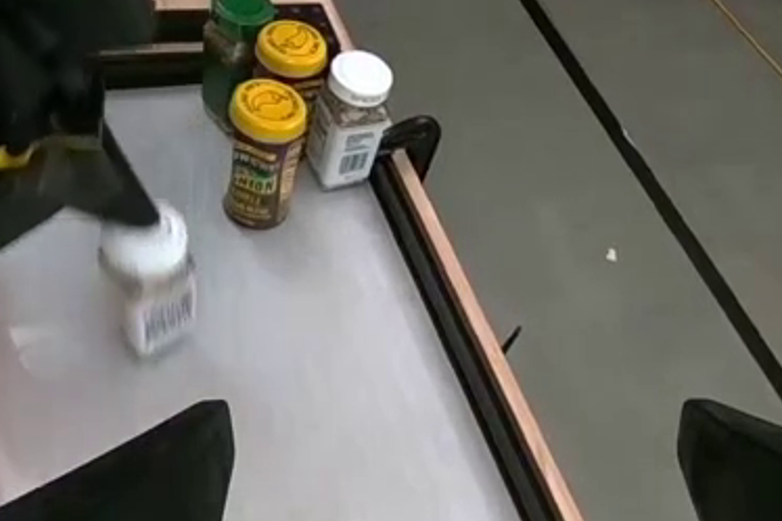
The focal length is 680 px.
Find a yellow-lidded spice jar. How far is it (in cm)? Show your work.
Pixel: (268, 109)
Edges: (234, 152), (298, 156)
Size in pixels = sqrt((298 - 234)**2 + (156 - 152)**2) = 64 px
Actual size ~ 4.4 cm
Distance = focal length * actual size / size in pixels = 680 * 4.4 / 64 = 46.8 cm
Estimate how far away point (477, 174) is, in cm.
181.9
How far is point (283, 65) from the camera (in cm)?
47.4
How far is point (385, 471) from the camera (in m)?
0.454
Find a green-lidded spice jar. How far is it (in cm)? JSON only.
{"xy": [241, 5], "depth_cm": 49.5}
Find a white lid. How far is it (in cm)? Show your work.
Pixel: (360, 72)
Edges: (329, 78), (392, 78)
Size in pixels = 392 - 329 = 63 px
Actual size ~ 4.6 cm
Distance = focal length * actual size / size in pixels = 680 * 4.6 / 63 = 49.7 cm
